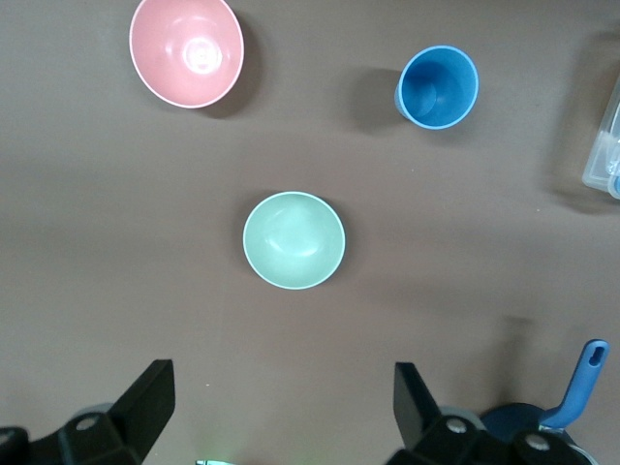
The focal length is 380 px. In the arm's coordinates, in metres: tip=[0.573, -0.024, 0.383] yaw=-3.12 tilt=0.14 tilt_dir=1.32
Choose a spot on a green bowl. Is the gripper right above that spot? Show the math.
Green bowl: pixel (294, 232)
Where the gripper would land: (311, 212)
Offset right in the picture ≈ -0.026 m
Offset up in the picture ≈ -0.032 m
Picture right, in the arm's axes = (cos(yaw), sin(yaw)) = (cos(-3.12), sin(-3.12)) = (-1.000, -0.022)
Picture up, in the arm's axes = (-sin(yaw), cos(yaw)) = (0.022, -1.000)
Move = offset right × picture right + offset up × picture up = -0.026 × (-1.000, -0.022) + (-0.032) × (0.022, -1.000) = (0.025, 0.033) m
Target = tip + move = (0.573, -0.024) + (0.025, 0.033) = (0.598, 0.009) m
Length of the move = √(0.025² + 0.033²) = 0.041 m
Lined up (within 0.02 m)? 0.041 ≥ 0.02, so no
